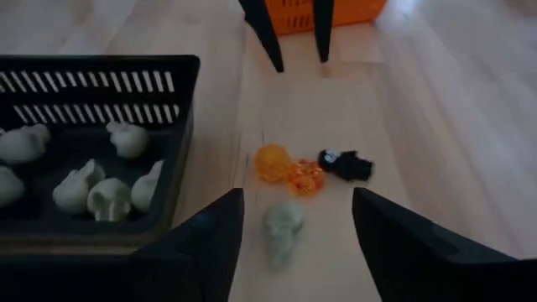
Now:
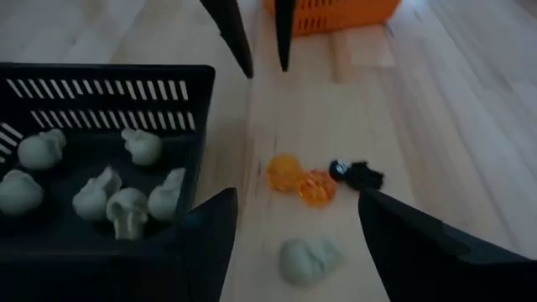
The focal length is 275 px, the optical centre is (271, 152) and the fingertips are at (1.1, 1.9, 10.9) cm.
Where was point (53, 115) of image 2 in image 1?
[37, 110]
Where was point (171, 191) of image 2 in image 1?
[154, 180]
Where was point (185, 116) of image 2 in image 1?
[171, 108]
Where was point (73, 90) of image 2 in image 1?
[57, 83]
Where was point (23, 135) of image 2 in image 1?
[5, 129]
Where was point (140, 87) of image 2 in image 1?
[125, 79]
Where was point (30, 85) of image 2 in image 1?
[13, 78]
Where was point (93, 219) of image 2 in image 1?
[74, 209]
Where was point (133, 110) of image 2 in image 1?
[119, 103]
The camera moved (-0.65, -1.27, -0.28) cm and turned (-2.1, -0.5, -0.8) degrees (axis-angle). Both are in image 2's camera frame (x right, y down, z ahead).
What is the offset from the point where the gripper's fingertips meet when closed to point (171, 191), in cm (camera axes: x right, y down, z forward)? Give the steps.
In image 1: (154, 180)
Lens distortion: small
With the camera's turn undone = (154, 180) rotated by (2.1, 0.5, 0.8) degrees = (157, 168)
Parallax in y = 168 − 191 = -23 px
Pixels from centre = 168 − 152 = 16 px
Depth = (focal length × move down − pixels from centre × move ahead) / parallax = (275 × (-1.27) − 16 × (-0.28)) / (-23) = (-349.25 − (-4.48)) / (-23) = -344.77 / (-23) = 15.0 cm
Right of the camera = (x − centre x) × depth / focal length = (171 − 271) × 15.0 / 275 = -5.5 cm
Down from the camera = (y − centre y) × depth / focal length = (191 − 152) × 15.0 / 275 = 2.1 cm
Offset = (right, down, depth) − fingertips = (-5.5, 2.1, 15.0) − (1.1, 1.9, 10.9) = (-6.6, 0.2, 4.1) cm
Between the fingers? no
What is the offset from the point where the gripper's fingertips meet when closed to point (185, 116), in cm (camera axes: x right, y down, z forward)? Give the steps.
In image 1: (171, 108)
Lens distortion: small
With the camera's turn undone = (171, 108) rotated by (2.1, 0.5, 0.8) degrees = (174, 96)
Parallax in y = 96 − 116 = -20 px
Pixels from centre = 96 − 152 = -56 px
Depth = (focal length × move down − pixels from centre × move ahead) / parallax = (275 × (-1.27) − (-56) × (-0.28)) / (-20) = (-349.25 − 15.68) / (-20) = -364.93 / (-20) = 18.2 cm
Right of the camera = (x − centre x) × depth / focal length = (185 − 271) × 18.2 / 275 = -5.7 cm
Down from the camera = (y − centre y) × depth / focal length = (116 − 152) × 18.2 / 275 = -2.4 cm
Offset = (right, down, depth) − fingertips = (-5.7, -2.4, 18.2) − (1.1, 1.9, 10.9) = (-6.8, -4.3, 7.3) cm
Between the fingers? no
